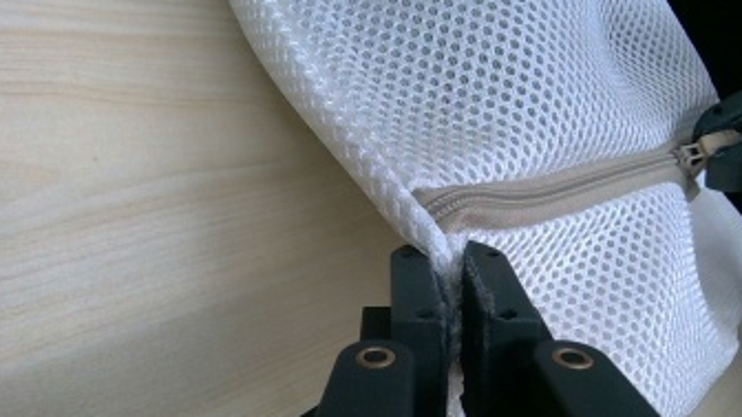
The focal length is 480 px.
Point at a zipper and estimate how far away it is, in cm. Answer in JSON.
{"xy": [517, 201], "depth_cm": 14.6}
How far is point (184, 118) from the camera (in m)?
0.17
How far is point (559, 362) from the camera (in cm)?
7.1
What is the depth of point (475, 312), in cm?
8.6
